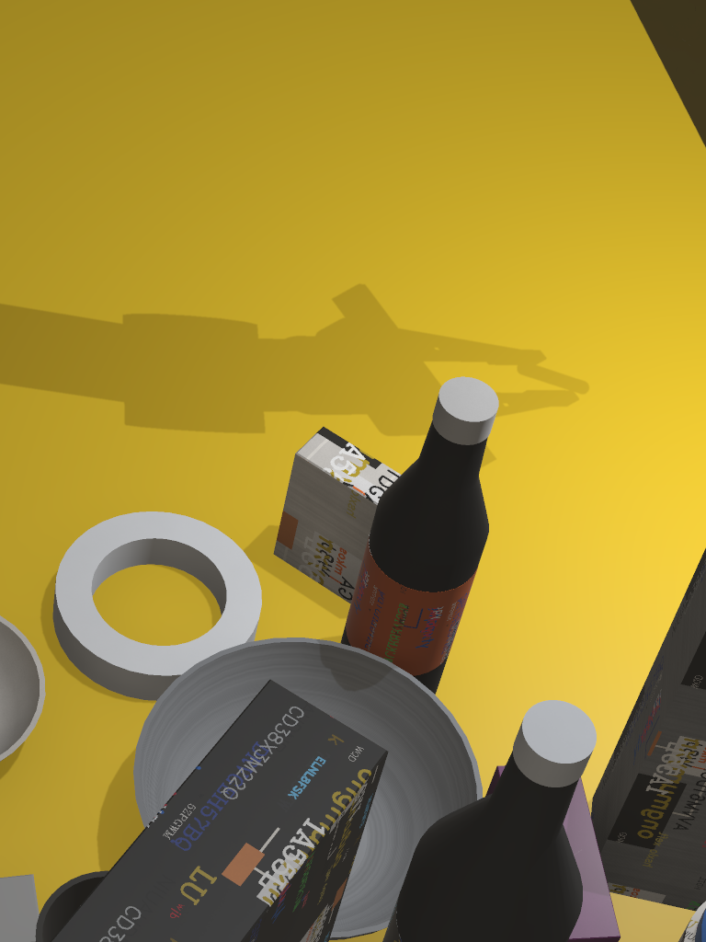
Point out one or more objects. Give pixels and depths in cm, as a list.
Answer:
- bottle (427, 541): 110.6 cm

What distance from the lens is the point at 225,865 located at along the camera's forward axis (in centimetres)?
79.8

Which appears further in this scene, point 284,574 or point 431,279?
point 431,279

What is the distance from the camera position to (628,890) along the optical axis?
1.158m

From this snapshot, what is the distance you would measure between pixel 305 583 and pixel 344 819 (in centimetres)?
44.0

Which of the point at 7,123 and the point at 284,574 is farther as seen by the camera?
the point at 7,123

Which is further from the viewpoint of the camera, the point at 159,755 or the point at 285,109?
the point at 285,109

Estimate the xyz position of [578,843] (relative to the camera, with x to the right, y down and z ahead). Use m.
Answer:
(0.115, 0.190, 1.109)

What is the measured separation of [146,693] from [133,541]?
0.095 metres

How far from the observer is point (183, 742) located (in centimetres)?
114.9

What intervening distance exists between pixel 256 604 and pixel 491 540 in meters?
0.169

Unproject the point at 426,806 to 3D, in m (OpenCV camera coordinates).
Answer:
(0.039, 0.178, 1.154)

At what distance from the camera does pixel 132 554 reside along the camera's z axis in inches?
49.04

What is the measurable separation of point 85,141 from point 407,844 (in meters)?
0.585

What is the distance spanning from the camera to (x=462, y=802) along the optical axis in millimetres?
1135

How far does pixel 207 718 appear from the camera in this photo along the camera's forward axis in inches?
45.72

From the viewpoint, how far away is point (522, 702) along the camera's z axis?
1.237 meters

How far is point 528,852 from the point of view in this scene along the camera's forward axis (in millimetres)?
890
